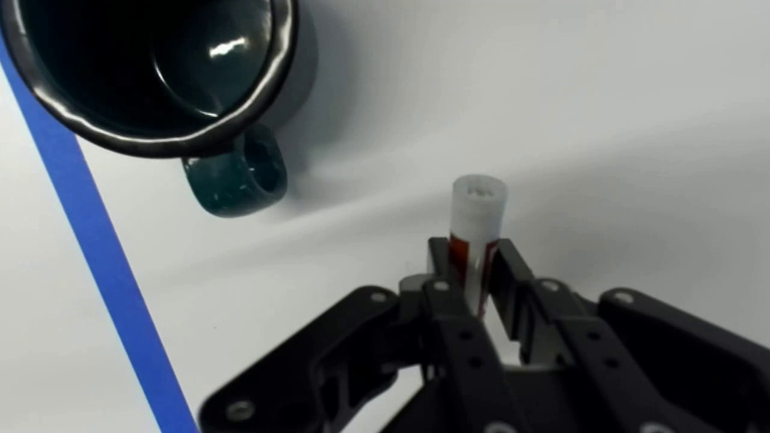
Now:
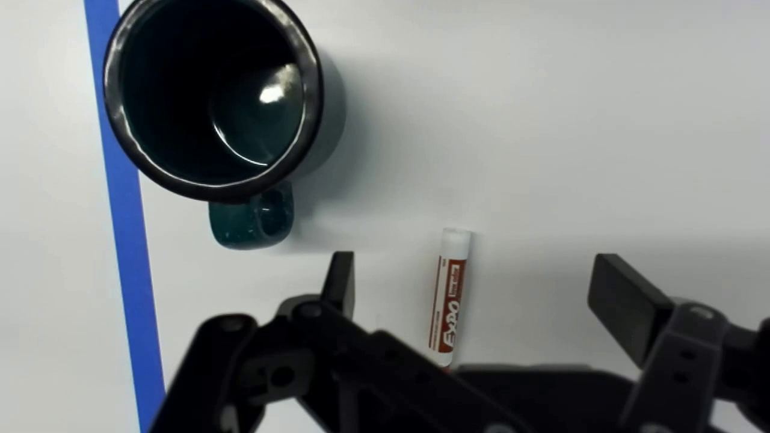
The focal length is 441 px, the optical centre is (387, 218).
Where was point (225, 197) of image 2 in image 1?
[198, 148]
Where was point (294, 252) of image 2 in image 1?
[298, 214]
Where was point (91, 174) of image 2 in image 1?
[32, 179]
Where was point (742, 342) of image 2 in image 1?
on the gripper
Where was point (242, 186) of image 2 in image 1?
[219, 128]
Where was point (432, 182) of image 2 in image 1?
[438, 94]
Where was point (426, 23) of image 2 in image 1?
out of view
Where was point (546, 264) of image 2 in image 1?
[587, 161]
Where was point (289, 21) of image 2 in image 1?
out of view
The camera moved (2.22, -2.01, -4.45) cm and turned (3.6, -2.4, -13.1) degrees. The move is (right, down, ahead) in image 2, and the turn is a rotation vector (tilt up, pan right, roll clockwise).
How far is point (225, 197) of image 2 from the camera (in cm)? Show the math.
Match in image 1: (198, 148)
Lens distortion: small
Corrected for the turn = (198, 148) rotated by (-3.6, 2.4, 13.1) degrees = (238, 139)
Shift in y = 139 - 197 = -58 px
Pixels from centre = 139 - 218 = -79 px
Depth = (focal length × move down - pixels from centre × move ahead) / shift = (441 × (-2.01) - (-79) × (-4.45)) / (-58) = (-886.41 - 351.55) / (-58) = -1237.96 / (-58) = 21.3 cm
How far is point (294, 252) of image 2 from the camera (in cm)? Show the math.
Match in image 1: (298, 214)
Lens distortion: small
Corrected for the turn = (298, 214) rotated by (-3.6, 2.4, 13.1) degrees = (317, 224)
Shift in y = 224 - 252 = -28 px
Pixels from centre = 224 - 218 = 6 px
Depth = (focal length × move down - pixels from centre × move ahead) / shift = (441 × (-2.01) - 6 × (-4.45)) / (-28) = (-886.41 - (-26.7)) / (-28) = -859.71 / (-28) = 30.7 cm
